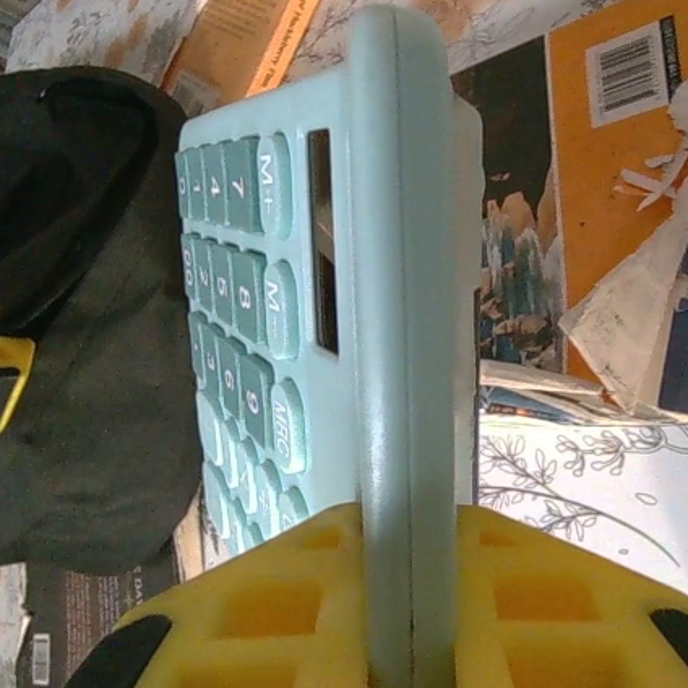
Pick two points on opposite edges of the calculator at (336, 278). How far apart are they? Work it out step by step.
True size ≈ 5.9 cm
Edge pixels: (324, 71), (350, 501)
Apparent size = √((350 − 324)² + (501 − 71)²) = 431 px
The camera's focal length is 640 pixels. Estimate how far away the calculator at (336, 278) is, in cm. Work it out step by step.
Depth = focal length × true size ÷ apparent size = 640 × 5.9 ÷ 431 = 8.8 cm
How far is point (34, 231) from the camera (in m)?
0.401
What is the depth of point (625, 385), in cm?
19.4
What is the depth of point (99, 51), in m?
0.572
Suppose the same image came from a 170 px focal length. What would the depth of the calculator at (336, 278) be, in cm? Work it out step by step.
Depth = focal length × true size ÷ apparent size = 170 × 5.9 ÷ 431 = 2.3 cm
